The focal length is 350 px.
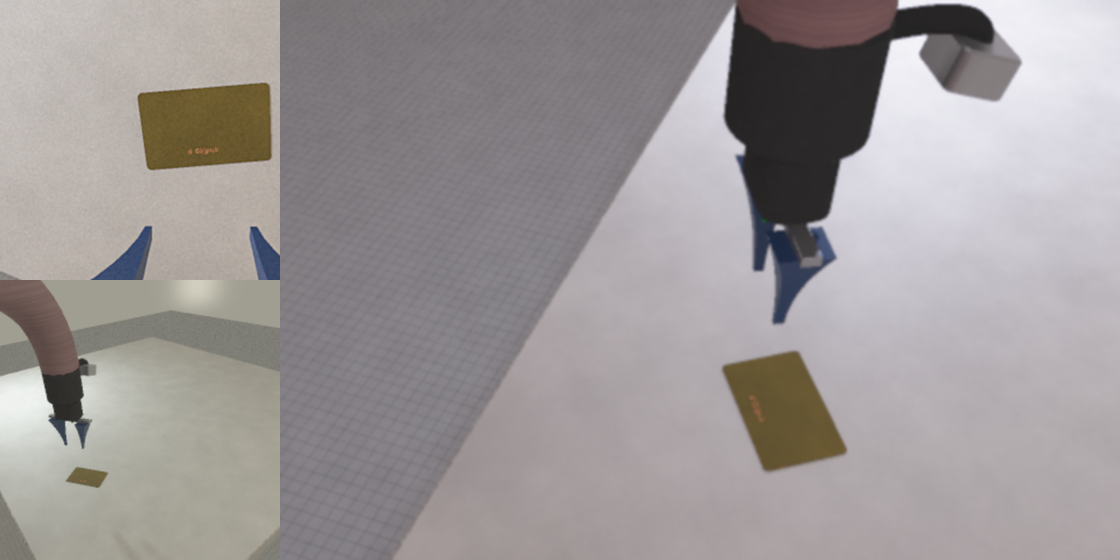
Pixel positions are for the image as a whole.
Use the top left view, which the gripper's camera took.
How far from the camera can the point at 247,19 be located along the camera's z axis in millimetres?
207

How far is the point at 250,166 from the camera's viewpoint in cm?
23.6

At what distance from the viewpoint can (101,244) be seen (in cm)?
27.2

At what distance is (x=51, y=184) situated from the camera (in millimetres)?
262

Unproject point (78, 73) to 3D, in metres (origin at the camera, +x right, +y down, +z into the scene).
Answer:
(-0.038, -0.042, 0.234)

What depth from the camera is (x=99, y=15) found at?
0.724 ft

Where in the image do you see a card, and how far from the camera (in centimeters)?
(206, 126), 23.1 centimeters

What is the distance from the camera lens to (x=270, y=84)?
217mm

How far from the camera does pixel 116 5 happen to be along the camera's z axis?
0.713 feet

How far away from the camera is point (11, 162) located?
0.855ft
